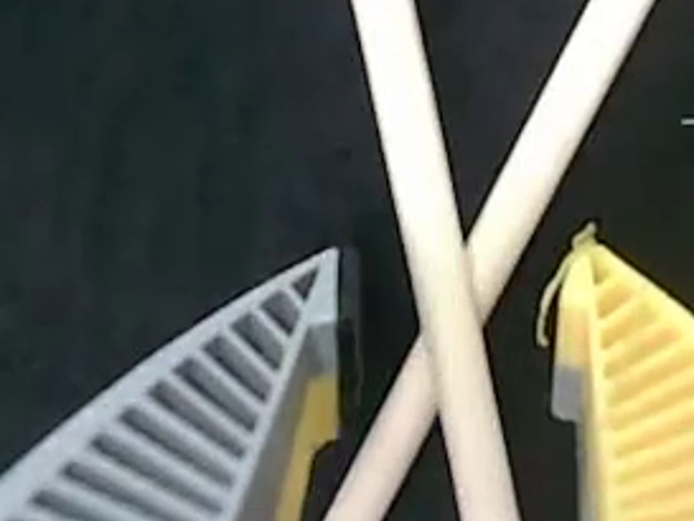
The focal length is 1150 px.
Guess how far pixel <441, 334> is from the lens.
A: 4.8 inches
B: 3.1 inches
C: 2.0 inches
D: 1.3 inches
A
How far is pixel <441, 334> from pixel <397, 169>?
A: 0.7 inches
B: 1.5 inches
A
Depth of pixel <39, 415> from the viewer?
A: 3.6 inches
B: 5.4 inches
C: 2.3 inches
B
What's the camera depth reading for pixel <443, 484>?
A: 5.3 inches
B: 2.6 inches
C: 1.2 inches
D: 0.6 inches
A
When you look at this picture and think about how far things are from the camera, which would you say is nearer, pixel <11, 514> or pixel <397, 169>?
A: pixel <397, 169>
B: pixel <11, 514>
B
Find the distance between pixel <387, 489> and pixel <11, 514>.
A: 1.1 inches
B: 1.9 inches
B
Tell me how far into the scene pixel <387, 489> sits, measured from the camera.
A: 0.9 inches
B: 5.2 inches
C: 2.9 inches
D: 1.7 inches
B
